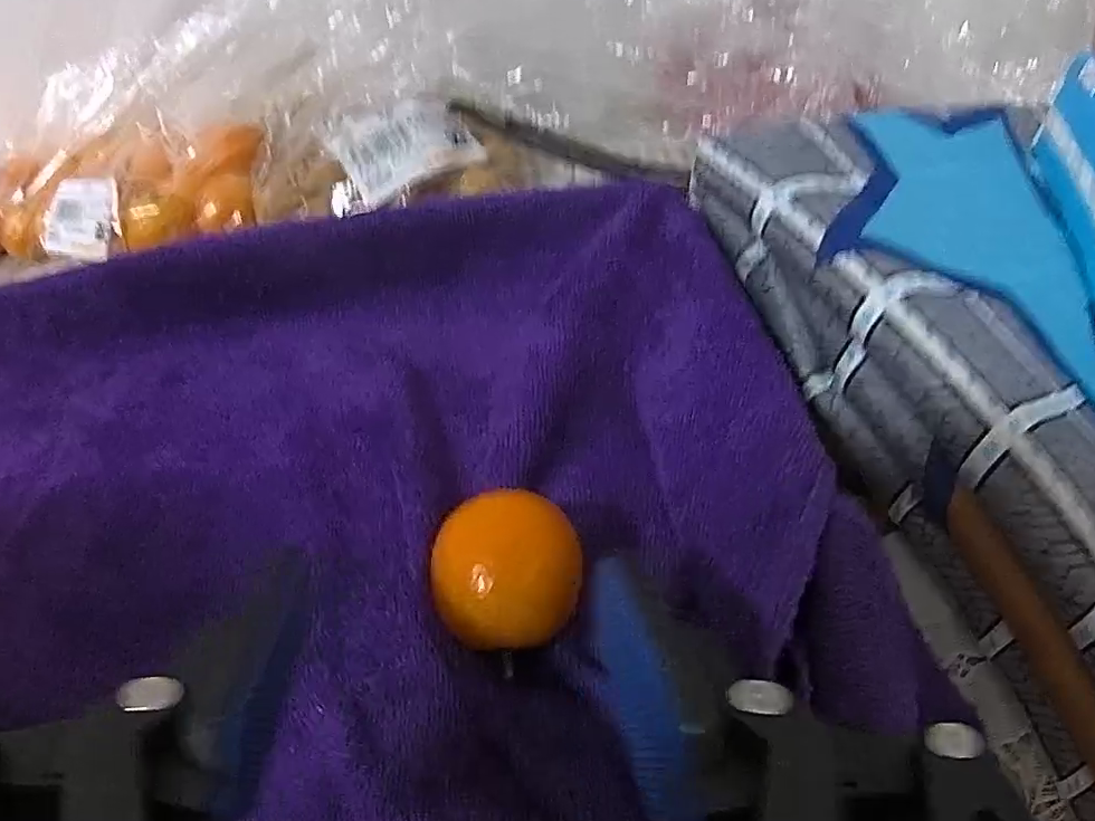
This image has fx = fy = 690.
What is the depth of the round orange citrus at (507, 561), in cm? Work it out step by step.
Physical span ≈ 3.3 cm
Edges: (507, 489), (507, 650)
Span in pixels = 650 − 489 = 161 px
Distance = focal length × physical span / span in pixels = 690 × 3.3 / 161 = 14.1 cm
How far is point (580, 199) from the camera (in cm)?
20.5
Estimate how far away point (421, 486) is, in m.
0.172
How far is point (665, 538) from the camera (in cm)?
15.0
